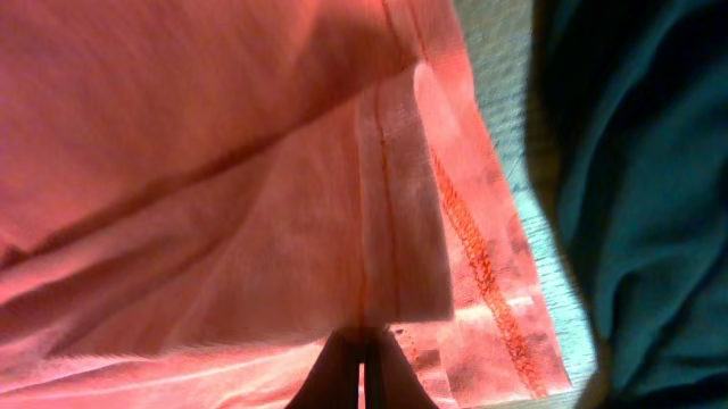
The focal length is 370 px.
Quick check: fingertips to the black garment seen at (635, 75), along the approach axis, how far?
0.5 in
Is the black garment found on the right side of the jaws from the camera's view? (Y/N)
Y
Estimate the vertical offset, in the gripper's frame, from the end-effector axis to the black garment.
Up by 2.5 in
